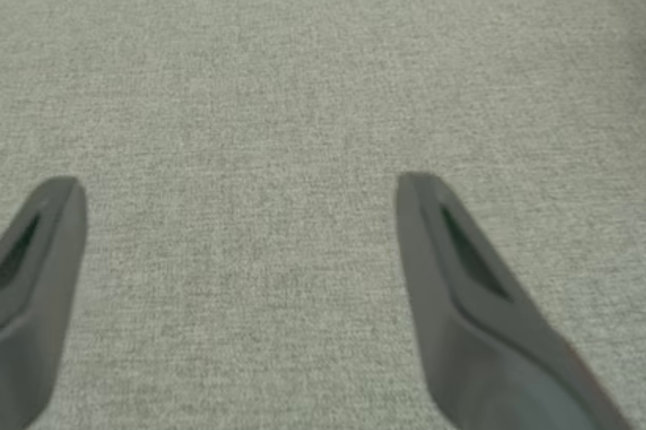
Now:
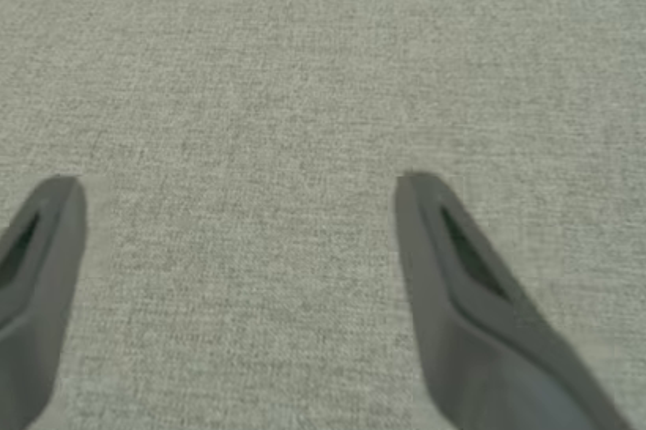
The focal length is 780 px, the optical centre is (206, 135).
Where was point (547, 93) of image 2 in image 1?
[301, 112]
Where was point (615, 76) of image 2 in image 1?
[357, 92]
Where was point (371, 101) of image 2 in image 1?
[154, 134]
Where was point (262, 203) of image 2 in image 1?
hidden
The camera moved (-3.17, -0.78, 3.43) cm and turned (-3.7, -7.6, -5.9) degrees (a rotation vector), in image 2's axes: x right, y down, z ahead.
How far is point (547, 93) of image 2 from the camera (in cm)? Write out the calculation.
In image 1: (301, 112)
Lens distortion: small
Without the rotation = (301, 112) rotated by (3.7, 7.6, 5.9) degrees = (413, 76)
Shift in x = 413 − 547 = -134 px
Pixels from centre = 413 − 206 = 207 px
Depth = (focal length × move right − pixels from centre × move ahead) ÷ shift = (780 × (-3.17) − 207 × 3.43) ÷ (-134) = (-2472.6 − 710.01) ÷ (-134) = -3182.61 ÷ (-134) = 23.8 cm
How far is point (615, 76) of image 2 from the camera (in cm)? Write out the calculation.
In image 1: (357, 92)
Lens distortion: small
Without the rotation = (357, 92) rotated by (3.7, 7.6, 5.9) degrees = (475, 61)
Shift in x = 475 − 615 = -140 px
Pixels from centre = 475 − 206 = 269 px
Depth = (focal length × move right − pixels from centre × move ahead) ÷ shift = (780 × (-3.17) − 269 × 3.43) ÷ (-140) = (-2472.6 − 922.67) ÷ (-140) = -3395.27 ÷ (-140) = 24.3 cm
